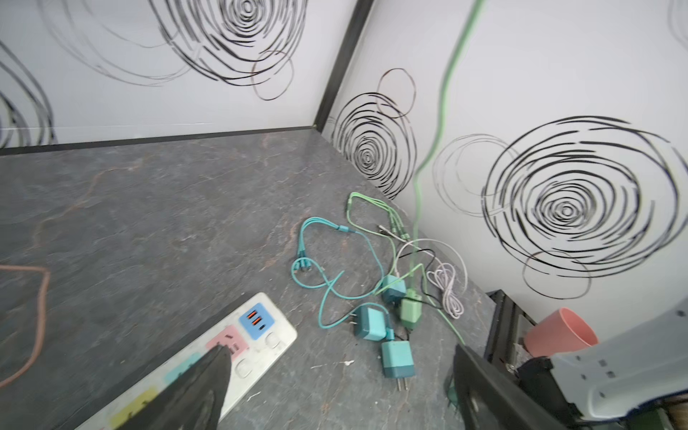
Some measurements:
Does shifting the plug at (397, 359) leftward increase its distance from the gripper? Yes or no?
No
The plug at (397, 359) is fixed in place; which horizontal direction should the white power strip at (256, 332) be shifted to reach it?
right
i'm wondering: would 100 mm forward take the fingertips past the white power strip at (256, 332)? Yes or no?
No
